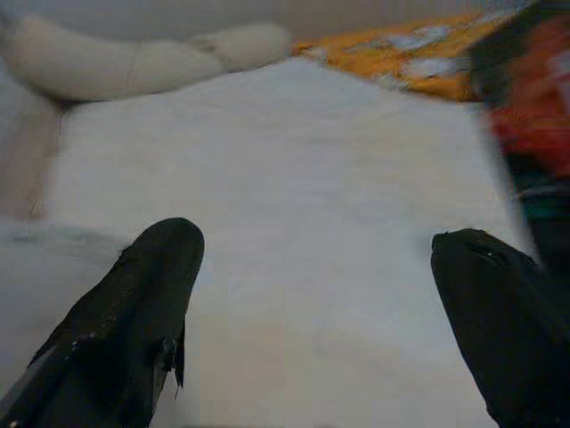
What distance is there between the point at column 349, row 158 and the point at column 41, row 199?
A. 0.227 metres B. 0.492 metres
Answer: B.
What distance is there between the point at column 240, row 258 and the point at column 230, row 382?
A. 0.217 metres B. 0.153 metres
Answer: B.
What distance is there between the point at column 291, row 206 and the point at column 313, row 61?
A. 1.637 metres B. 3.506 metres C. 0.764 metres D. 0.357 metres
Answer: C.
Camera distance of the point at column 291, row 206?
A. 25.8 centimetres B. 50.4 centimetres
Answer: B.
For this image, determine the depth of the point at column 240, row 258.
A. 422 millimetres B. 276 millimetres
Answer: A.
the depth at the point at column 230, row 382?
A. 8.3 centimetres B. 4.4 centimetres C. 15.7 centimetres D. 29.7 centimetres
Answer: D.
